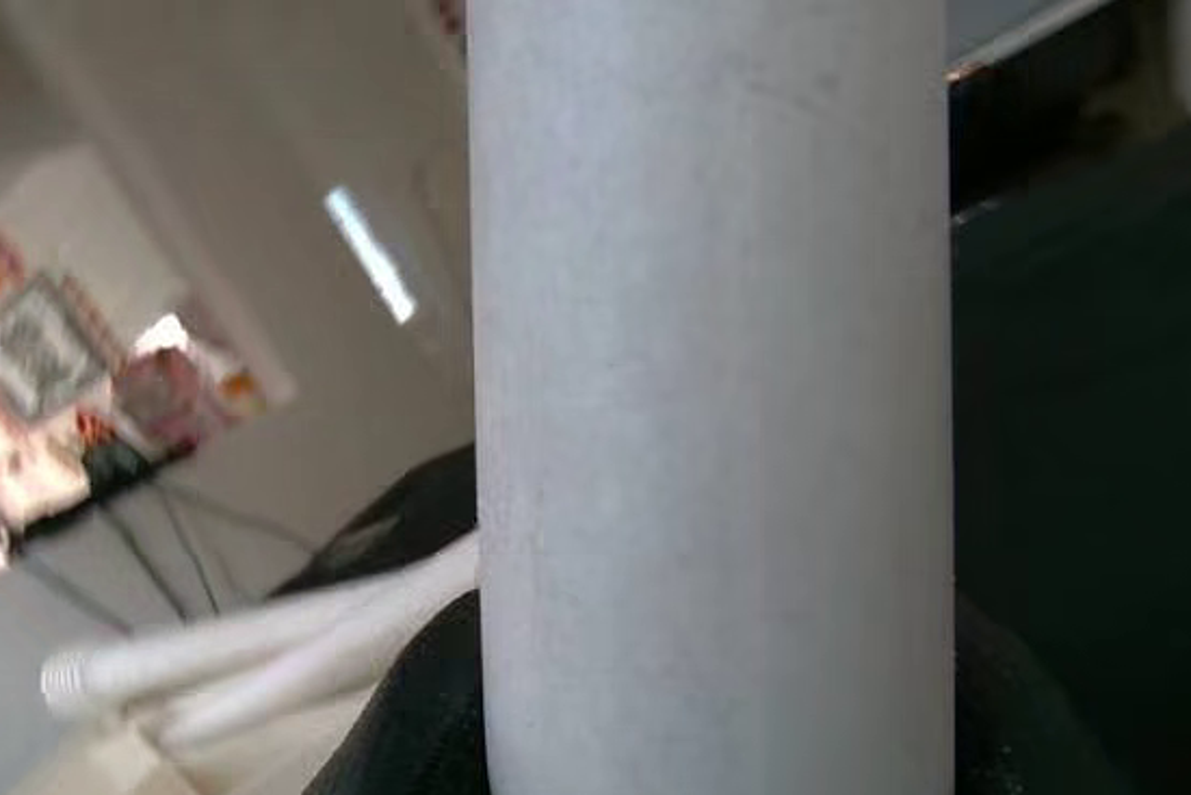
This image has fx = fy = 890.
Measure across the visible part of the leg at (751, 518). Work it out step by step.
Real size ≈ 3.5 cm
Opposite edges: (480, 522), (952, 516)
Size in pixels = √((952 − 480)² + (522 − 516)²) = 472 px
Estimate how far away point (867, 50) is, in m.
0.058
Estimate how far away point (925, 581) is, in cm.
6.2
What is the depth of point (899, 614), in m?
0.060
